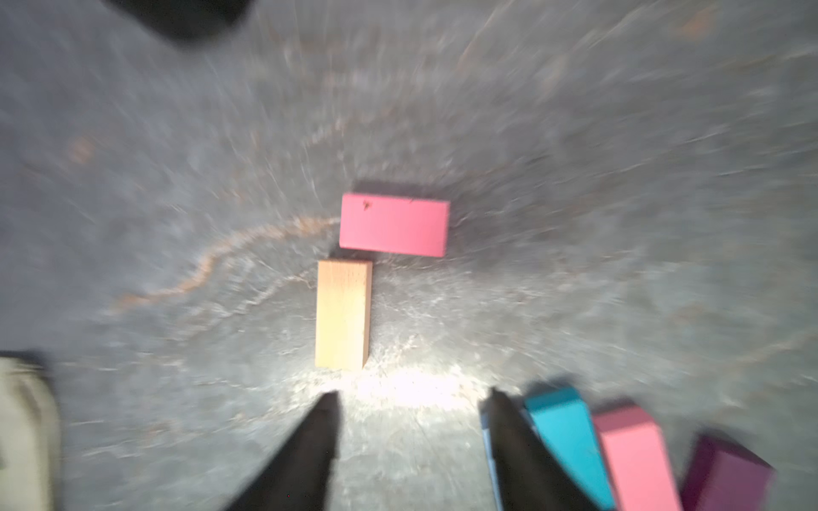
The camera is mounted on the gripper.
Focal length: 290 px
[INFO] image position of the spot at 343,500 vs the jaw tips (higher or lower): Lower.
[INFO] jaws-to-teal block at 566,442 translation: 8.7 cm to the right, 7.4 cm down, 3.7 cm forward.
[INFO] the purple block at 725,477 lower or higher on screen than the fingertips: Lower.
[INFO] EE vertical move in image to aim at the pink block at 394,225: Up.
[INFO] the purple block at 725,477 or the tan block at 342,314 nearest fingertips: The tan block.
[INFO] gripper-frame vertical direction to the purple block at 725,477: Down.
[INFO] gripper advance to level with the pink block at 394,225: 8.7 cm.
